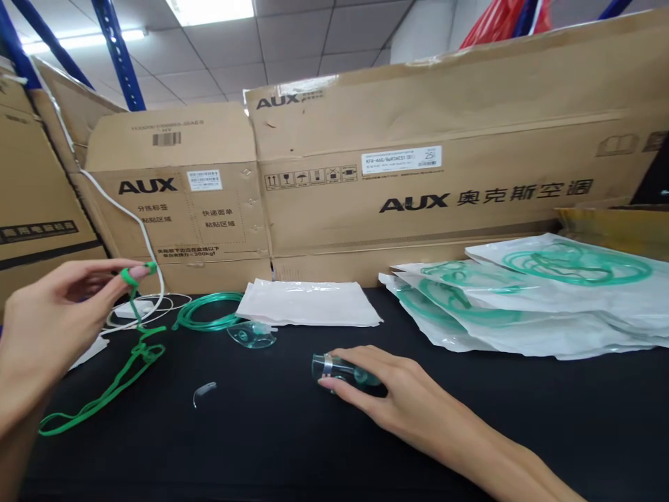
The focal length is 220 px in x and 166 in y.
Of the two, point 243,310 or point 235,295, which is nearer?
point 243,310

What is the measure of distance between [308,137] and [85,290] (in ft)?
1.54

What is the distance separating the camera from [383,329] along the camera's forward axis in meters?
0.39

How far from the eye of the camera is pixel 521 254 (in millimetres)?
515

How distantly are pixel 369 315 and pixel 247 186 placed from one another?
39.9 cm

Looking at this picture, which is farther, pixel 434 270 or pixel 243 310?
pixel 434 270

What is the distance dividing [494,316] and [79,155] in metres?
0.84

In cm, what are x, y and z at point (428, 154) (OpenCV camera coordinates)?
(16.2, -23.5, 46.3)

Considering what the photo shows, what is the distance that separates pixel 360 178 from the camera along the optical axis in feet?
1.48

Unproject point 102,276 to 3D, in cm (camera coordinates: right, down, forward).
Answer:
(-23.9, 3.5, 17.6)

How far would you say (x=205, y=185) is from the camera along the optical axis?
39.3 centimetres

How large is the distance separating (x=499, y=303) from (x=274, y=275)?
1.258 feet

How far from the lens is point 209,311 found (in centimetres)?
41.0

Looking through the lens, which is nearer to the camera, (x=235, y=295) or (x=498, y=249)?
(x=235, y=295)

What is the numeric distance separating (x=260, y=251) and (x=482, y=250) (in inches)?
18.01

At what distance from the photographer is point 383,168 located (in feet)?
1.49

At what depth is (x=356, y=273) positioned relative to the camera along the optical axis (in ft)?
1.79

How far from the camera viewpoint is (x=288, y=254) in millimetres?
488

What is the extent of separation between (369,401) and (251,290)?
334 mm

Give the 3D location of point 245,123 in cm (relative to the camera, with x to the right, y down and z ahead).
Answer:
(-17.4, -33.4, 40.6)

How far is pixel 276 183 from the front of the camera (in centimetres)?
43.1
